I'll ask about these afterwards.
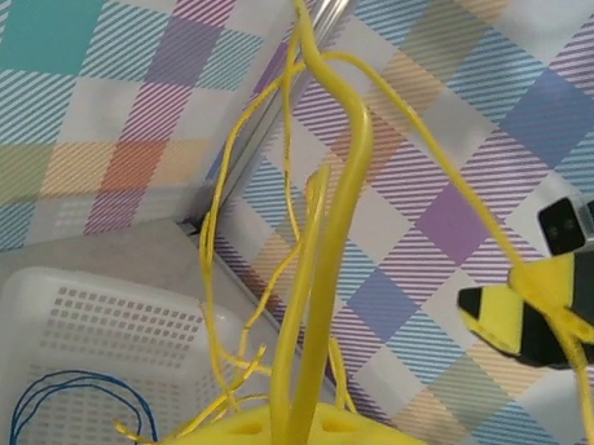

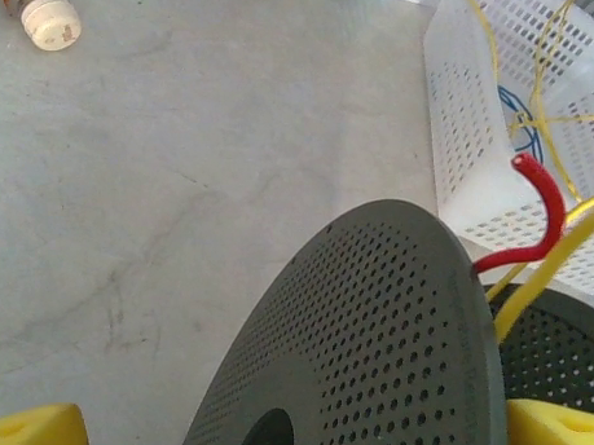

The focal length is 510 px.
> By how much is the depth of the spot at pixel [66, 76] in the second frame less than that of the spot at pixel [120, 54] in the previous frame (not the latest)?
23.2 centimetres
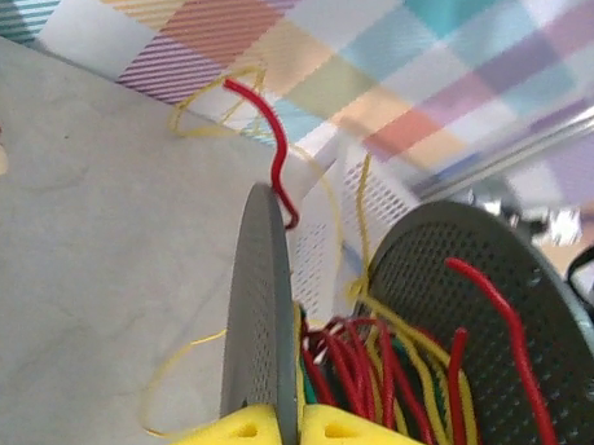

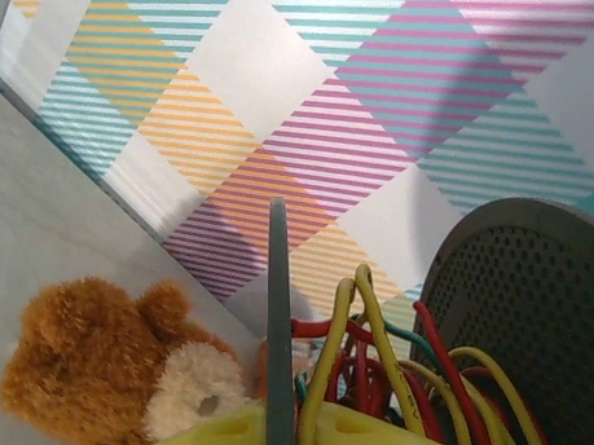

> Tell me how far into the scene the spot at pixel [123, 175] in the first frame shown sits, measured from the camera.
70.3 centimetres
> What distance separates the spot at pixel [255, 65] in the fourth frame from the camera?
38.1 centimetres
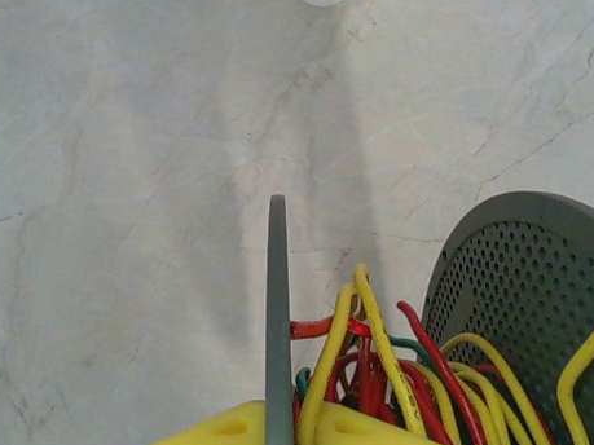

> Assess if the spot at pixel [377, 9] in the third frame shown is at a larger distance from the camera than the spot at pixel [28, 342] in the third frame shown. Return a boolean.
true
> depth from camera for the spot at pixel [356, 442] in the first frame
7.3 centimetres
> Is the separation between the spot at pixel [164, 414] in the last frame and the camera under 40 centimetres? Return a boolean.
true
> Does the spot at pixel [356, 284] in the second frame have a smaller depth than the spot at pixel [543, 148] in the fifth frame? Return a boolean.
true
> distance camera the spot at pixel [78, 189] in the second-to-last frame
47.8 centimetres
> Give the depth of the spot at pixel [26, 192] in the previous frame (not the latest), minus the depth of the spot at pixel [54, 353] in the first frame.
-10.3 centimetres
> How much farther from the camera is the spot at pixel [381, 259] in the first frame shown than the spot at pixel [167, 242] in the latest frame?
49.2 centimetres
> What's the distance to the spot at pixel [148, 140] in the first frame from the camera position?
68.9 centimetres
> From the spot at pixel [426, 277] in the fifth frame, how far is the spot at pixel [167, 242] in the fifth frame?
14.2 centimetres
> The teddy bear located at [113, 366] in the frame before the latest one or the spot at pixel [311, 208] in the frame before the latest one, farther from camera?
the spot at pixel [311, 208] in the frame before the latest one
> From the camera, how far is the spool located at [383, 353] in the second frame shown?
10.4 centimetres
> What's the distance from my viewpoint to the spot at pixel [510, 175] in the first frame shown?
66.1 centimetres
